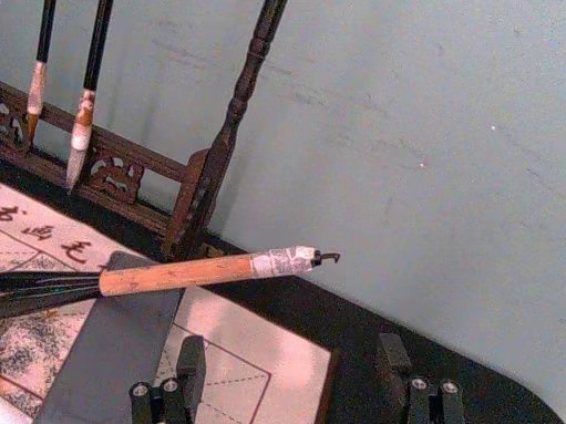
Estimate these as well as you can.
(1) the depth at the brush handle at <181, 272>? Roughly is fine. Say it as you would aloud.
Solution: Twenty-three centimetres.
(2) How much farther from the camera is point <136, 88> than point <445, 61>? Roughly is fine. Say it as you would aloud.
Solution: Eight centimetres.
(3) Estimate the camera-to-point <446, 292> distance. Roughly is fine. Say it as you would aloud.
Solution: Forty-three centimetres.
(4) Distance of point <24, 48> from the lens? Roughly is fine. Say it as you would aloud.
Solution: Forty-five centimetres.
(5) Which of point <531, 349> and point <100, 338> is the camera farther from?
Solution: Point <531, 349>.
